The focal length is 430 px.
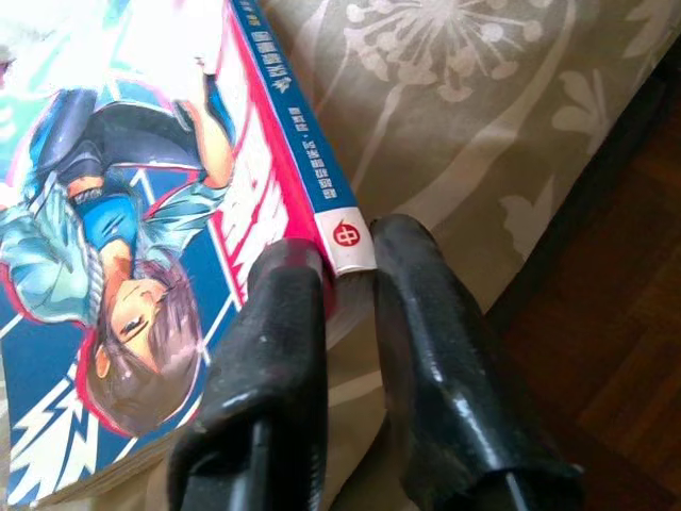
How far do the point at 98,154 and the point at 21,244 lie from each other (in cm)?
5.0

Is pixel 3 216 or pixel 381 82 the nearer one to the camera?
pixel 381 82

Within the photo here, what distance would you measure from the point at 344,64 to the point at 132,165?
0.092 metres

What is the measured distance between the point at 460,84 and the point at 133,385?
0.160 m

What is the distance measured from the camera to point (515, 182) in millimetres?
166

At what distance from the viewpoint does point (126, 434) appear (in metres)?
0.147

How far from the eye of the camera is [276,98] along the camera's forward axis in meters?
0.129

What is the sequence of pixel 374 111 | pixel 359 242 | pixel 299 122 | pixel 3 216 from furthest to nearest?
pixel 3 216 → pixel 374 111 → pixel 299 122 → pixel 359 242

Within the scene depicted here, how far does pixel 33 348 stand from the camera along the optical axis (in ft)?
0.542

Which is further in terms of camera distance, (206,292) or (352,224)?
(206,292)

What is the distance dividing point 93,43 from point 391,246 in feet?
0.667

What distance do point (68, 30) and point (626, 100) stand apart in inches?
10.61

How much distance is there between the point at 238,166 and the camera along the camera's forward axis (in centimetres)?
14.1

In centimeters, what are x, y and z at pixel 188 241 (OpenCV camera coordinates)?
(-5.4, -0.4, 15.2)

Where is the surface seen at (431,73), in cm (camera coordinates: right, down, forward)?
(3.4, -6.5, 15.4)

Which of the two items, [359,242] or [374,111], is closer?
[359,242]

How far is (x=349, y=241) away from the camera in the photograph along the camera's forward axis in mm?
92

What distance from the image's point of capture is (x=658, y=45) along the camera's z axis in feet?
0.589

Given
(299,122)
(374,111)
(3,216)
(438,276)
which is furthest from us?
(3,216)

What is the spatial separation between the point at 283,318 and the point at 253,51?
0.111m

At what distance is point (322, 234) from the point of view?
0.092 metres

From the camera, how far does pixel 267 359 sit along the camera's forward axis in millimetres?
57

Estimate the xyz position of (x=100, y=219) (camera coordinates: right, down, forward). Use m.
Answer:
(-0.095, -0.013, 0.169)
